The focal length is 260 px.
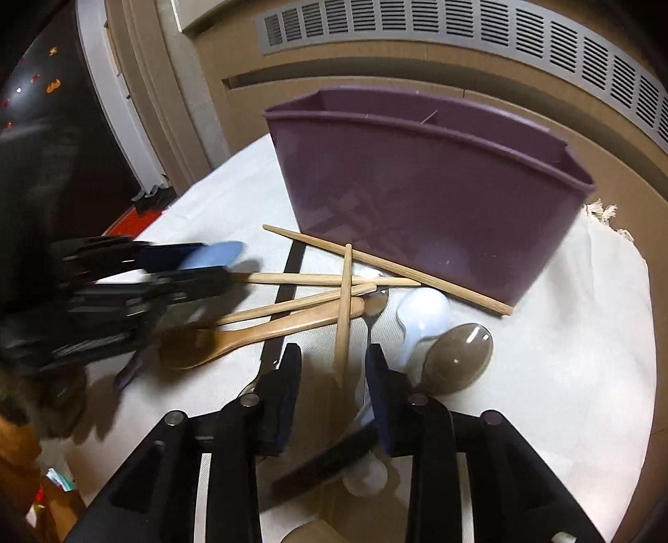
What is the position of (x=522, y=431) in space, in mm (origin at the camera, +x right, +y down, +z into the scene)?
(109, 85, 99)

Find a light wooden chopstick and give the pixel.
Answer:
(342, 317)

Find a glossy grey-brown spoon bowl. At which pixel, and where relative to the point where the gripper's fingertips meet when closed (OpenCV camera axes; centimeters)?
[457,355], offset (6.7, 0.3, -0.3)

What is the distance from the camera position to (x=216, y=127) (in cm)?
46.2

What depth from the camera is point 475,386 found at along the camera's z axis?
0.122 meters

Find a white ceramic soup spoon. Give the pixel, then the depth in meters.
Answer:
(422,317), 0.150 meters

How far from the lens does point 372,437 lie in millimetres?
115

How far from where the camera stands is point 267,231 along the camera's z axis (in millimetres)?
219

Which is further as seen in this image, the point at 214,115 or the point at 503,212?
the point at 214,115

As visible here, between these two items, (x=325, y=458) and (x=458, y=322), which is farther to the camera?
(x=458, y=322)

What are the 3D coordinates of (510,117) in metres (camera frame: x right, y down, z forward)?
(0.113, -0.106, 0.108)

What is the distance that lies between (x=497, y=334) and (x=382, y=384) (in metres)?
0.101

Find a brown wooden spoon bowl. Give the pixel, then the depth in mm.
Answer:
(188,344), 157 mm

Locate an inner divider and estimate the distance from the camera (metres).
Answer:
(431, 117), 0.138 metres

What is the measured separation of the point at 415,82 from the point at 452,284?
251mm

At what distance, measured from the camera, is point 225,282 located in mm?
147

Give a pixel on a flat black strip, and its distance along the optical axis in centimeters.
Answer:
(288, 289), 17.9 centimeters

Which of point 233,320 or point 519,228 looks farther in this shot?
point 233,320

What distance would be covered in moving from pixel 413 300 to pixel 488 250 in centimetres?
5.8

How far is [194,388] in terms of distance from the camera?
142 mm

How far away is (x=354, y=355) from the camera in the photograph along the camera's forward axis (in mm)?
144

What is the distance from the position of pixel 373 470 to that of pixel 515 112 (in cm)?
33.8

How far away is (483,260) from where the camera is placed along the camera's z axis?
12.1 centimetres
